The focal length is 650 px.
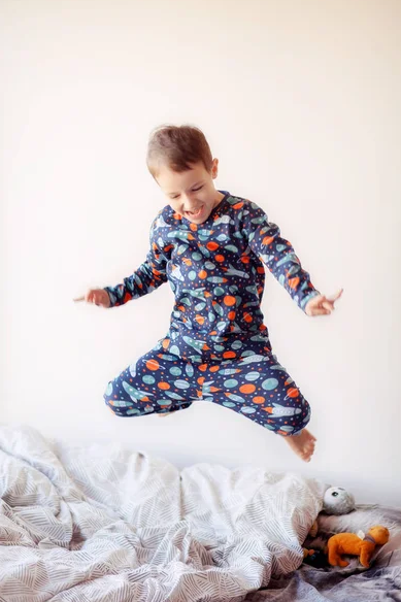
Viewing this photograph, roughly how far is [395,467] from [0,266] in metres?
1.73

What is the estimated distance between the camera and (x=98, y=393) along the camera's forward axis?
261 centimetres

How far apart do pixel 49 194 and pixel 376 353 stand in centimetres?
139

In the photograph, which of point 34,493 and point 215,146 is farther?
point 215,146

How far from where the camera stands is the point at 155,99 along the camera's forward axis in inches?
94.2

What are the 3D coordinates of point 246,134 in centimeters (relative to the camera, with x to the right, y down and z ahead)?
(16, -59, 227)

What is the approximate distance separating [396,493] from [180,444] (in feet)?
2.71

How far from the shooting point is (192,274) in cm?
164

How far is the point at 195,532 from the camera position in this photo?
191 centimetres

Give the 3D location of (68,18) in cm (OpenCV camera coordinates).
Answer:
(-50, -108, 247)

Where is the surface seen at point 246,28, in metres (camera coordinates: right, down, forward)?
(0.16, -0.95, 2.24)

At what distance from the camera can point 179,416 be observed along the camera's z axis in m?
2.54

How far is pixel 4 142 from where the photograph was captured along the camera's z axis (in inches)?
102

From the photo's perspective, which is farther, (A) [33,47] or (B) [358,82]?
(A) [33,47]

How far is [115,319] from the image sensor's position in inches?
99.8

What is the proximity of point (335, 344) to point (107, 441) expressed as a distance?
3.35 ft

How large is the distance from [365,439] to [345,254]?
2.19 ft

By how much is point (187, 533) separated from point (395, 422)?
2.88 ft

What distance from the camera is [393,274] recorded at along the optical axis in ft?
7.17

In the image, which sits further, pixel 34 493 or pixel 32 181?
pixel 32 181

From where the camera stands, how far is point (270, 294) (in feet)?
7.61
